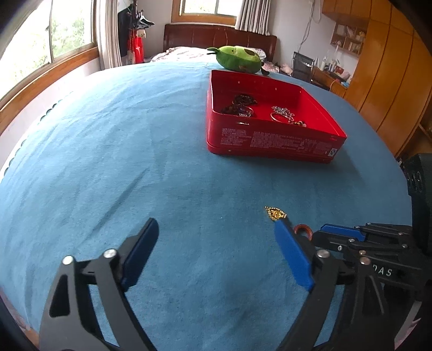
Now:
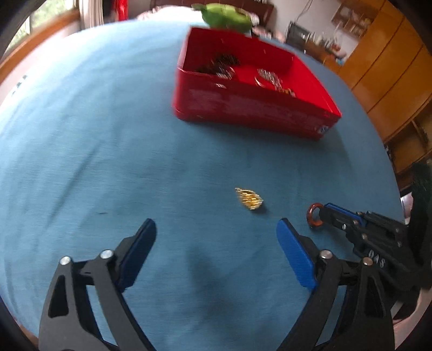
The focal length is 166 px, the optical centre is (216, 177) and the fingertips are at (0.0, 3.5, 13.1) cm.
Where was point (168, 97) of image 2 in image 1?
[200, 134]
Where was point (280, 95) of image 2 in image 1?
[294, 128]
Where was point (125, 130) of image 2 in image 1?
[166, 160]
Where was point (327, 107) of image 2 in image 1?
[334, 132]
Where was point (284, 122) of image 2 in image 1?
[299, 150]
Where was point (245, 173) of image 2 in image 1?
[271, 195]
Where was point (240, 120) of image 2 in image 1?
[263, 152]
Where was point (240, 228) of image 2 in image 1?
[269, 240]
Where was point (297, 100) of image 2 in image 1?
[308, 130]
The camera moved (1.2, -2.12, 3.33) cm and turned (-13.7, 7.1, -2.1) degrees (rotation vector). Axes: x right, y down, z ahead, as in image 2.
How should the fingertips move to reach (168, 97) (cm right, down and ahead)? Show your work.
Same point in image 1: (200, 134)
Lens distortion: too large to triangulate
Depth by eye ~ 20.3 cm
Right of the camera ~ -6.6 cm
Down from the camera ~ -11.0 cm
From the fingertips = (right, down, depth) - fingertips = (-6.6, -11.0, 20.3) - (0.0, 3.5, 13.1) = (-6.6, -14.5, 7.2) cm
Between the fingers? no
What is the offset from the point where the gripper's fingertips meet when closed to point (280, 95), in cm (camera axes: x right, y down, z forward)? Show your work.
Same point in image 1: (294, 128)
Lens distortion: too large to triangulate
Depth by eye ~ 16.1 cm
Right of the camera ~ 7.2 cm
Down from the camera ~ -9.2 cm
From the fingertips = (right, down, depth) - fingertips = (7.2, -9.2, 16.1) - (0.0, 3.5, 13.1) = (7.2, -12.7, 3.0) cm
Between the fingers? no
